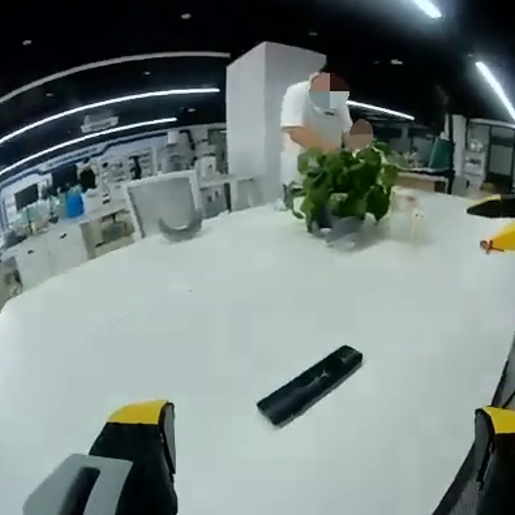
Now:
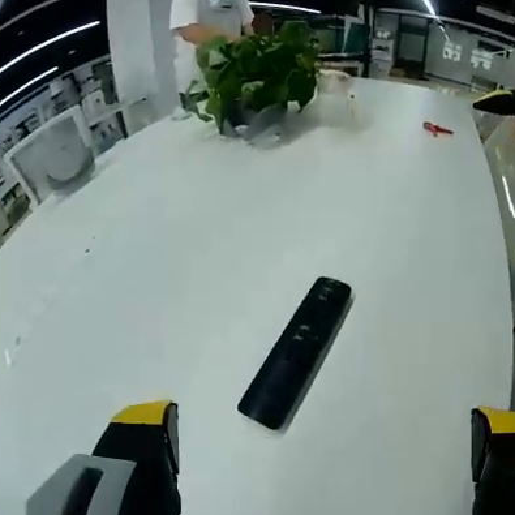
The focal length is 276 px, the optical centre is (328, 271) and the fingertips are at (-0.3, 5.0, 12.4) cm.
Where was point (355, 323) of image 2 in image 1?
[358, 380]
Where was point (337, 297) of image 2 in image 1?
[351, 360]
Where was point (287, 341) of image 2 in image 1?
[307, 376]
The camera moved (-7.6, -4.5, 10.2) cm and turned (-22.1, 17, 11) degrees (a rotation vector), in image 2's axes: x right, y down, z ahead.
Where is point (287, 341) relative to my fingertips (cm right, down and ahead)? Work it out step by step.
Match in image 1: (307, 376)
Lens distortion: too large to triangulate
Estimated depth: about 22.7 cm
Right of the camera: about -3.5 cm
Down from the camera: about 6.0 cm
Offset = (right, down, depth) - fingertips = (-3.5, 6.0, 22.7) - (-0.3, 5.0, 12.4) = (-3.2, 1.0, 10.3) cm
Is that point where the fingertips would close? no
